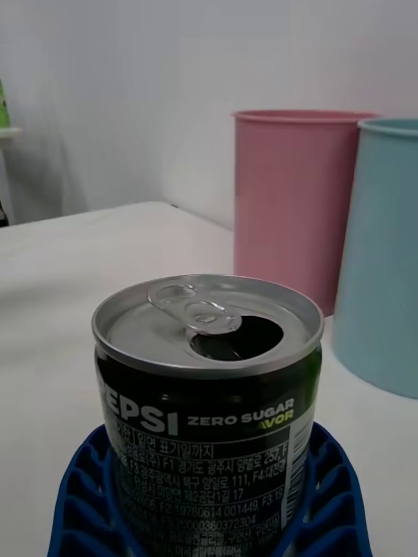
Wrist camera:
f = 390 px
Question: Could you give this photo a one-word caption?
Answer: Refreshment

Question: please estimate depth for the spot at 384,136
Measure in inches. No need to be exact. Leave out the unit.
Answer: 12

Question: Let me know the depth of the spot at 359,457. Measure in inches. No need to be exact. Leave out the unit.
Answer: 11

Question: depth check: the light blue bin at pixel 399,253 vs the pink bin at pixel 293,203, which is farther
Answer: pink bin

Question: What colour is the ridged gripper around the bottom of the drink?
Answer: Dark blue

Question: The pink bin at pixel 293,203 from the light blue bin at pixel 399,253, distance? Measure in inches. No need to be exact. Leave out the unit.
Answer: 5

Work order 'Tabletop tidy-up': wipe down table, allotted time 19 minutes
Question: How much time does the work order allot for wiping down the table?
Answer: 19 minutes

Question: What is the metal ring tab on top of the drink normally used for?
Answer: It is pulled up to open the drink.

